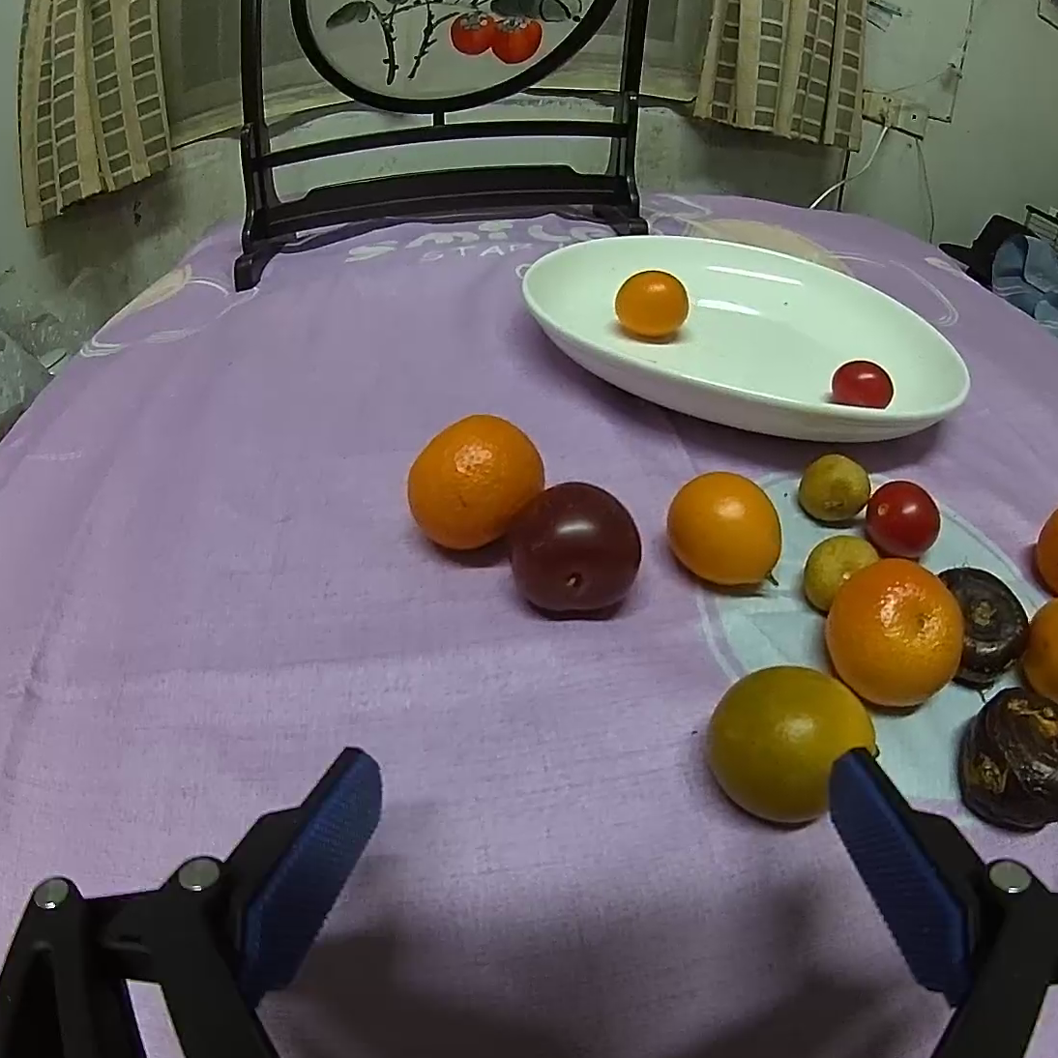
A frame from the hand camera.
Is more or less of the white oval dish at (940, 359) found on the photo's left half than on its right half? Answer: Less.
If the cherry tomato at (862, 385) were perfectly sharp in this shot, would any blur on the plum at (573, 547) come from it being behind the focus or in front of the focus? Answer: In front of the focus.
If you rotated this photo by 180 degrees, would the cherry tomato at (862, 385) be the lower of the two, compared with the yellow-orange fruit at (785, 741)? Answer: Yes.
To push the plum at (573, 547) toward the cherry tomato at (862, 385), should I put my hand on the left or right side of the plum at (573, 547), as seen from the camera? Answer: Left.
